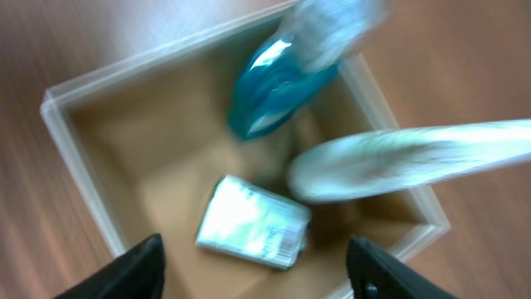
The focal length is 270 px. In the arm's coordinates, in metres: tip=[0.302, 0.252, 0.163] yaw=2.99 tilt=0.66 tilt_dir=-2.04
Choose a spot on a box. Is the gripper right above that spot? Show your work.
Box: pixel (150, 149)
Going straight down, the gripper lands at: (222, 220)
Gap right in the picture ≈ -0.070 m
Gap up in the picture ≈ 0.065 m
Picture right, in the arm's axes = (cos(yaw), sin(yaw)) = (cos(2.99), sin(2.99)) = (-0.989, 0.151)
Picture up, in the arm's axes = (-sin(yaw), cos(yaw)) = (-0.151, -0.989)
Move = gap right × picture right + gap up × picture up = -0.070 × (-0.989, 0.151) + 0.065 × (-0.151, -0.989) = (0.059, -0.075) m
Goal = tip + move = (0.302, 0.252) + (0.059, -0.075) = (0.361, 0.177) m
Length of the move = √(0.059² + (-0.075)²) = 0.095 m
Lined up (within 0.02 m)? 0.095 ≥ 0.02, so no
